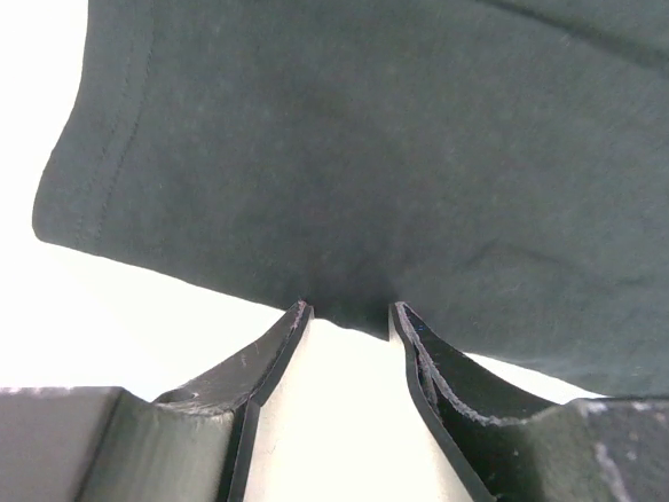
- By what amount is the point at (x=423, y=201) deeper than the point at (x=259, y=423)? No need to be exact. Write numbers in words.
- eight centimetres
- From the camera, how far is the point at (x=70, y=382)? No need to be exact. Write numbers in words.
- twenty centimetres
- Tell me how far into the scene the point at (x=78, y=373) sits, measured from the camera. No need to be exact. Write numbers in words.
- twenty centimetres
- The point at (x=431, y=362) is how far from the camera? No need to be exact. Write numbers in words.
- nine centimetres
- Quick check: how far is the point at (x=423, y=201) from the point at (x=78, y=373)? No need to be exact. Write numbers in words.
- seventeen centimetres
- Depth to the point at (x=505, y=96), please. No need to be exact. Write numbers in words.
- fourteen centimetres
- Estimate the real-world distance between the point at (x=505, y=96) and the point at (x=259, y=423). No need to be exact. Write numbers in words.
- twelve centimetres
